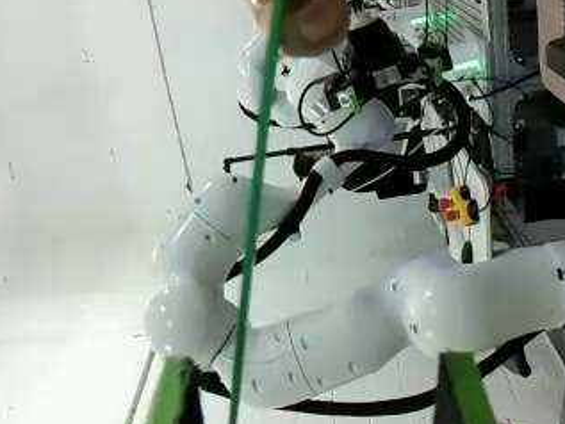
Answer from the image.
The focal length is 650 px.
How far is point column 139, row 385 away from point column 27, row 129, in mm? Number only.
2602
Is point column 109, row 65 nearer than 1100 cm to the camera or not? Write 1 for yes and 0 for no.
1
